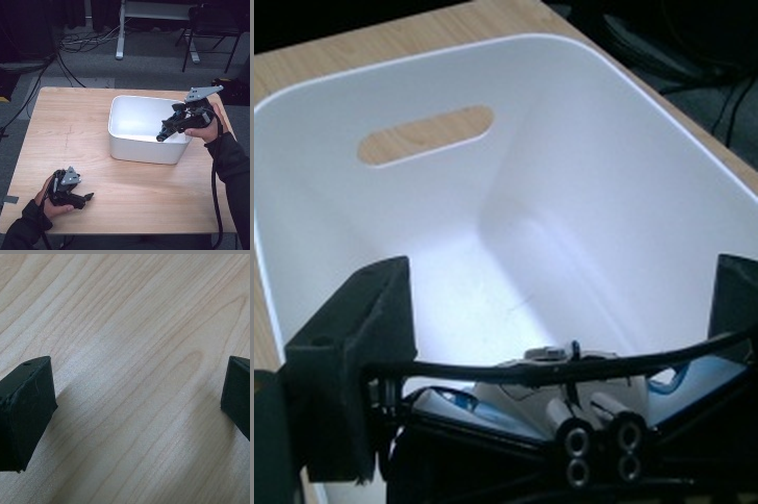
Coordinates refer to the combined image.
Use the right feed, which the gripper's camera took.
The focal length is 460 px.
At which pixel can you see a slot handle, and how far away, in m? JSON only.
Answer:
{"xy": [427, 133], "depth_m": 0.423}

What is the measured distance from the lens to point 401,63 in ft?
0.742

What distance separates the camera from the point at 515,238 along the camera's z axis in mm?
344

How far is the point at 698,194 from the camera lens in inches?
8.40

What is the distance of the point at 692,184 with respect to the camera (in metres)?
0.215

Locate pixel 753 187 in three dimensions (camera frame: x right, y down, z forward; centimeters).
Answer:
(21.9, -5.7, 39.4)

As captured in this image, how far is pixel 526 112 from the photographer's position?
0.930 feet

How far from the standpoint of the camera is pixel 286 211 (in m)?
0.228

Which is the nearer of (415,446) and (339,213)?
(415,446)

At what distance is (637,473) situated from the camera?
2.66 inches

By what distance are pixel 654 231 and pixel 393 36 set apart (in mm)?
401

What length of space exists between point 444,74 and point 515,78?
0.045 meters

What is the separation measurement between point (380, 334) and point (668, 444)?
1.99 inches

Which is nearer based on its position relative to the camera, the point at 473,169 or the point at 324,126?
the point at 324,126

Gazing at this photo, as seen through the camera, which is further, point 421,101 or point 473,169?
point 473,169

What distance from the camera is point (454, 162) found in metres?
0.293

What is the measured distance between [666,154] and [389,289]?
0.596ft

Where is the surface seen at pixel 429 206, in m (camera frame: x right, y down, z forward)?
(-0.052, -0.031, 0.315)
